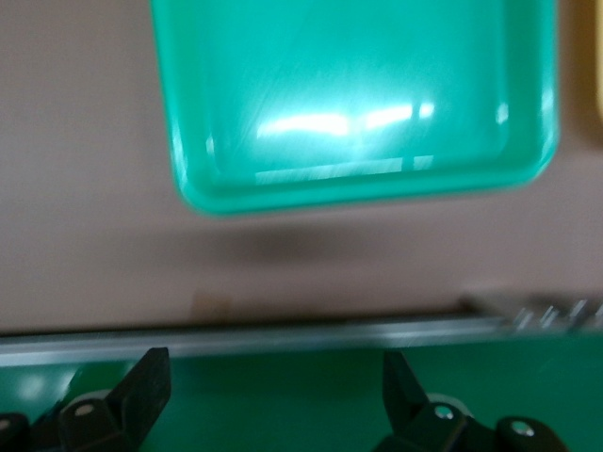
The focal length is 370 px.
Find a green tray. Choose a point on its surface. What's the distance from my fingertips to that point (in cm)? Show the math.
Where the fingertips would meet: pixel (279, 360), depth ≈ 16.4 cm
Green tray: pixel (304, 103), depth ≈ 25.9 cm
Ahead = object depth - fingertip depth = 25.9 - 16.4 = 9.5 cm
Right of the fingertips ≈ 1.1 cm
Down from the fingertips ≈ -14.8 cm
Straight-line distance = √(ahead² + right² + down²) = √(9.5² + 1.1² + (-14.8)²) = 17.6 cm
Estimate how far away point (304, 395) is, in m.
0.21
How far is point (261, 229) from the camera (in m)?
0.27
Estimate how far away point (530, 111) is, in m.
0.24
